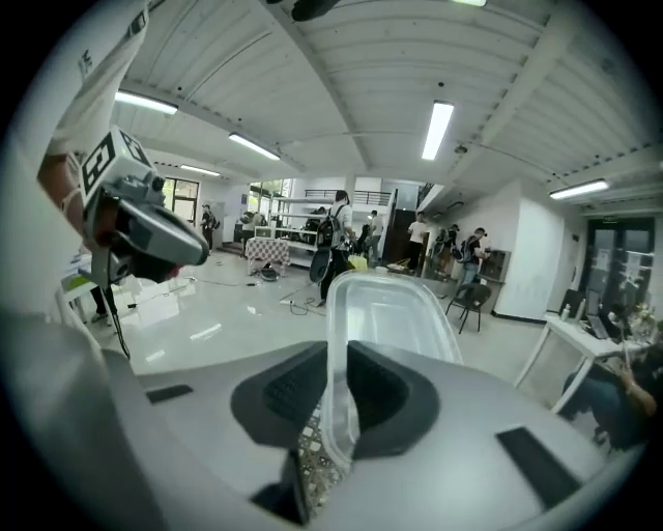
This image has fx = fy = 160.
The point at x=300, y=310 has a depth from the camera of 6.9 ft.
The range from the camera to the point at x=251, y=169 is 14.1 ft.
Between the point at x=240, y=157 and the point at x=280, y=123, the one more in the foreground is the point at x=280, y=123.
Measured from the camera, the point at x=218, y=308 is 5.7 ft away.
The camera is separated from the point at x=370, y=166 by 11.6 ft.
